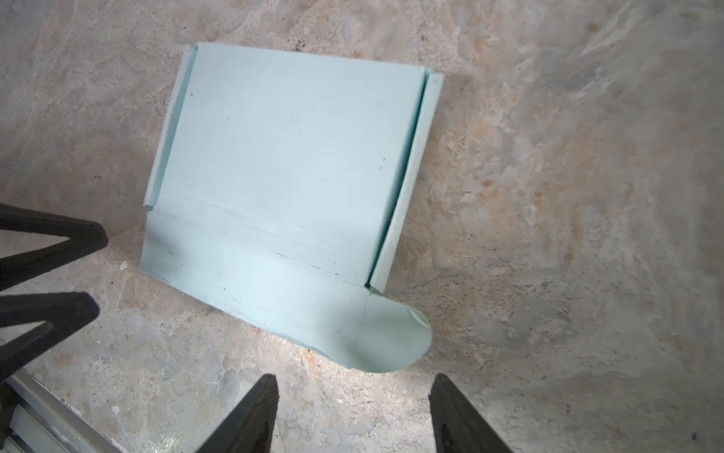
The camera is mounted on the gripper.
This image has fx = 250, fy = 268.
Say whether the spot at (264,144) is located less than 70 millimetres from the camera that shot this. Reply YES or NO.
NO
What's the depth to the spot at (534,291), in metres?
~0.138 metres
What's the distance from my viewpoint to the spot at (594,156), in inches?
~5.3 inches
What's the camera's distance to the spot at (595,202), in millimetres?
~134 millimetres
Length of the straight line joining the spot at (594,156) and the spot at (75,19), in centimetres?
~45.3 centimetres
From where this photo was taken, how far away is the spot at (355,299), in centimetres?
~12.2 centimetres
